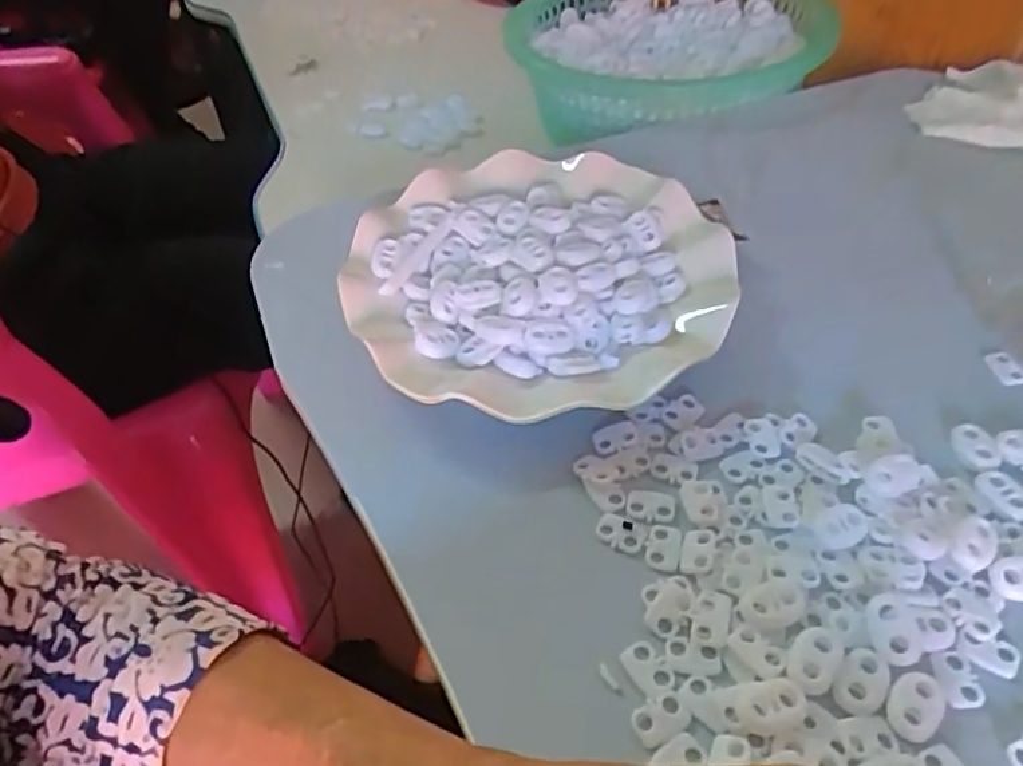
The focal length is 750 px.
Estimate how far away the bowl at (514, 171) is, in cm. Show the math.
Edge pixels: (338, 289), (741, 289)
Actual size ≈ 19.5 cm
Size in the image = 741 - 338 = 403 px
Distance = focal length * actual size / size in the image = 750 * 19.5 / 403 = 36.3 cm
